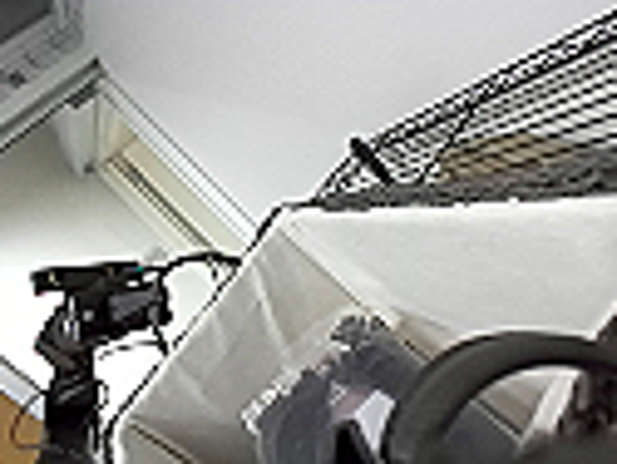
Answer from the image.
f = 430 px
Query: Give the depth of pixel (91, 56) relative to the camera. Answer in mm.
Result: 1445
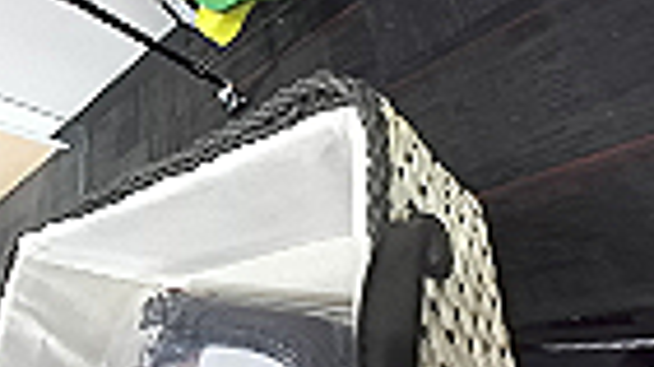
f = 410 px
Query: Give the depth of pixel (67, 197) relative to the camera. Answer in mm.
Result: 1854
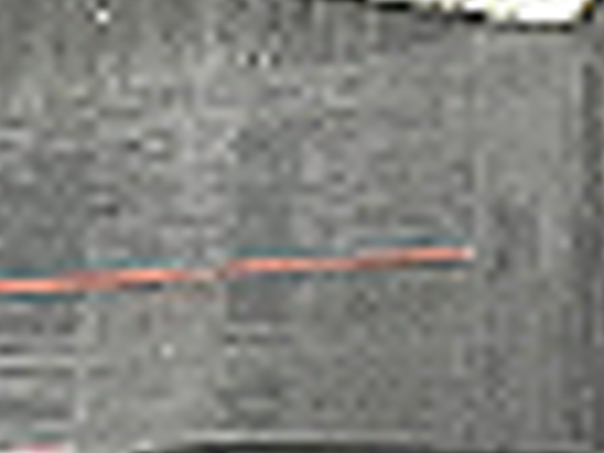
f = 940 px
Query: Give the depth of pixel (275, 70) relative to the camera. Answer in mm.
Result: 910
